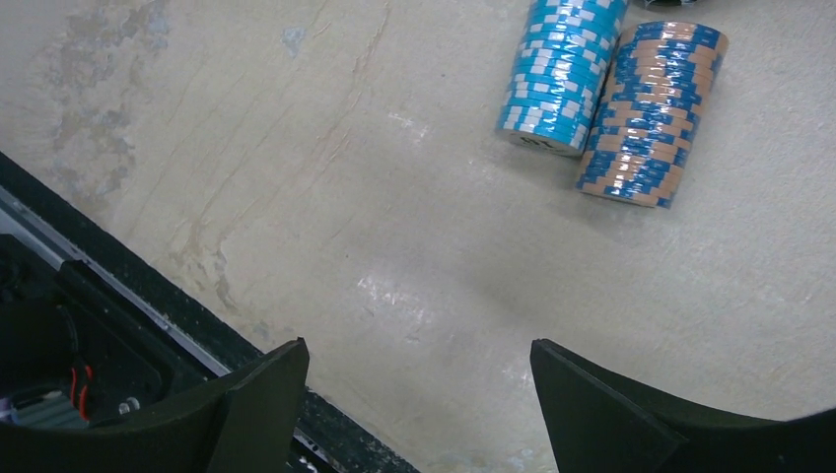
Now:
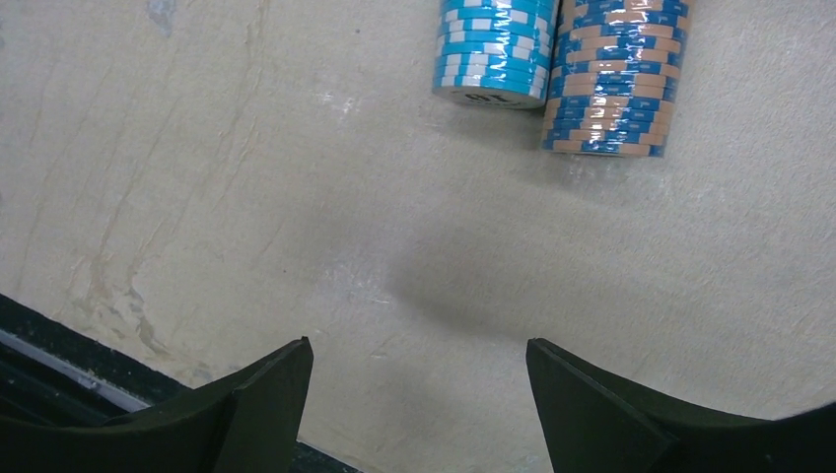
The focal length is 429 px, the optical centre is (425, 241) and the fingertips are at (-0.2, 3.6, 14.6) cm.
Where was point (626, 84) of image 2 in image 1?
[646, 148]
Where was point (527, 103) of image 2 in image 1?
[568, 152]
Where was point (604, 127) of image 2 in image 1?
[625, 178]
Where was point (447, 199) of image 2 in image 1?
[491, 218]
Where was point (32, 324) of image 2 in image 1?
[128, 268]
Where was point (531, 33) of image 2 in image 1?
[579, 99]
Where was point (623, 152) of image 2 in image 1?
[636, 199]
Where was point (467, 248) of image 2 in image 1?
[501, 261]
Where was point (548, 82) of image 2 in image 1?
[587, 137]
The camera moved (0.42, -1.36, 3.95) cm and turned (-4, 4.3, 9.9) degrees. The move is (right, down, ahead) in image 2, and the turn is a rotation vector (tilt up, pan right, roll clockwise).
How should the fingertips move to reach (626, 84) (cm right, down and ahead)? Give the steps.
Match in image 1: (646, 148)
Lens distortion: small
Corrected for the turn = (646, 148) rotated by (4, -4.3, -9.9) degrees = (590, 86)
Disparity in x = 590 - 626 = -36 px
Pixels from centre = 590 - 425 = 165 px
Depth = (focal length * move right - pixels from centre * move ahead) / disparity = (429 * 0.42 - 165 * 3.95) / (-36) = (180.18 - 651.75) / (-36) = -471.57 / (-36) = 13.1 cm
Right of the camera = (x - centre x) * depth / focal length = (626 - 425) * 13.1 / 429 = 6.1 cm
Down from the camera = (y - centre y) * depth / focal length = (84 - 241) * 13.1 / 429 = -4.8 cm
From the fingertips = (right, down, depth) - fingertips = (6.1, -4.8, 13.1) - (-0.2, 3.6, 14.6) = (6.3, -8.4, -1.5) cm
If I closed now, would that point be between the fingertips? no
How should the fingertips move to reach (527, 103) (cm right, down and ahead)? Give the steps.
Match in image 1: (568, 152)
Lens distortion: small, but there's too little parallax to triangulate reliably
Depth by eye ≈ 14.8 cm
Right of the camera = (x - centre x) * depth / focal length = (527 - 425) * 14.8 / 429 = 3.5 cm
Down from the camera = (y - centre y) * depth / focal length = (103 - 241) * 14.8 / 429 = -4.8 cm
From the fingertips = (right, down, depth) - fingertips = (3.5, -4.8, 14.8) - (-0.2, 3.6, 14.6) = (3.7, -8.4, 0.2) cm
If I closed now, would that point be between the fingertips? no
